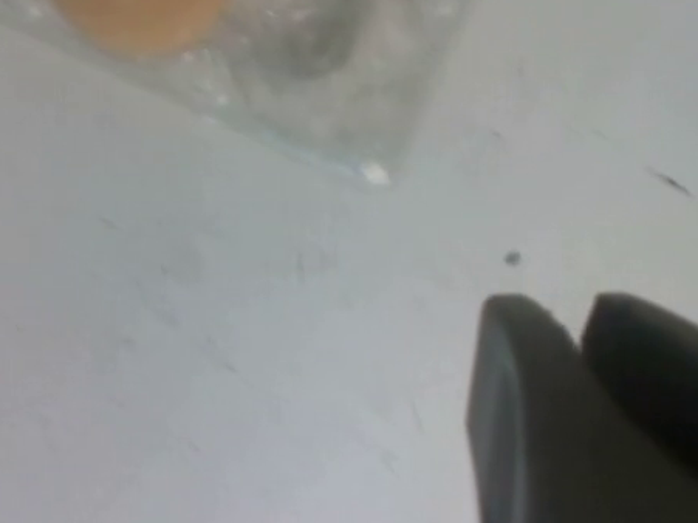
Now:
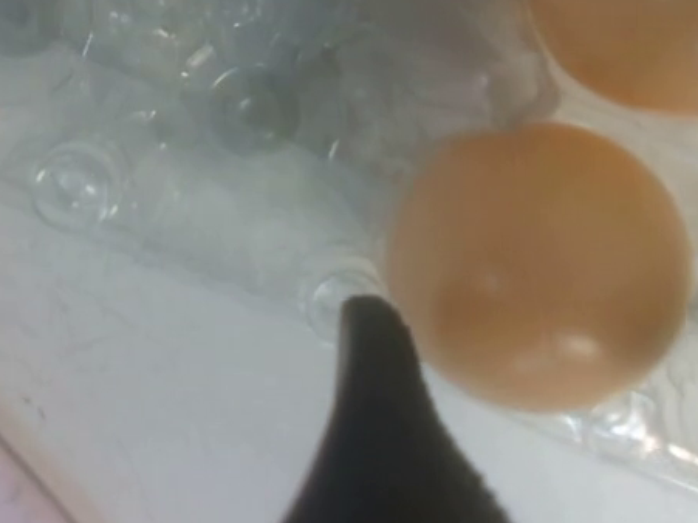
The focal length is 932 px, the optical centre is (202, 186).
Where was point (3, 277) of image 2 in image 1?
out of view
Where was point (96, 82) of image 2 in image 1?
out of view
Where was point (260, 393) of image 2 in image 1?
out of view
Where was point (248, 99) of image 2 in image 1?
out of view
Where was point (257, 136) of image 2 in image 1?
out of view
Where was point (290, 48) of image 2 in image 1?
out of view
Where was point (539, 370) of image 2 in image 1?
out of view
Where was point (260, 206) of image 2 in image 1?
out of view
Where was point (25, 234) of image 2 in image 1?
out of view
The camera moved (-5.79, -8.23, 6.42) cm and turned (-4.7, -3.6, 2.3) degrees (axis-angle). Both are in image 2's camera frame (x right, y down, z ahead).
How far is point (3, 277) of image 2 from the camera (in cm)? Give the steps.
Same point in image 1: out of view, so can't triangulate
Depth: about 19.6 cm
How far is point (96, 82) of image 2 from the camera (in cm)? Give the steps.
Same point in image 1: out of view, so can't triangulate
Depth: about 18.1 cm
